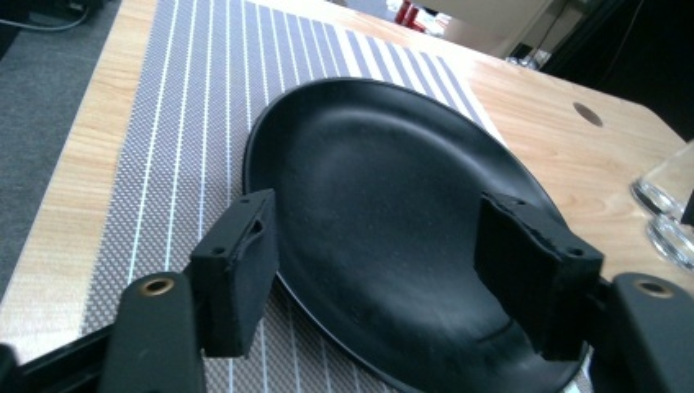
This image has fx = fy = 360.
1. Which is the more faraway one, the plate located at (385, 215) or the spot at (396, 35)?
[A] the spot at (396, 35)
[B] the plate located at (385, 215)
[A]
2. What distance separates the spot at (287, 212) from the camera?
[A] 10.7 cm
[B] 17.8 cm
[B]
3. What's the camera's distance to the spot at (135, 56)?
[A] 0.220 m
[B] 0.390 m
[A]
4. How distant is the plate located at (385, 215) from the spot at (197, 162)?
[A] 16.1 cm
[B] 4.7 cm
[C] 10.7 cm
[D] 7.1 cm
[C]
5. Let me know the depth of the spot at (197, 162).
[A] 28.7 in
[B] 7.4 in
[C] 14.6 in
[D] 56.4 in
[B]
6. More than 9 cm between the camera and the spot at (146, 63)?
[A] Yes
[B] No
[A]
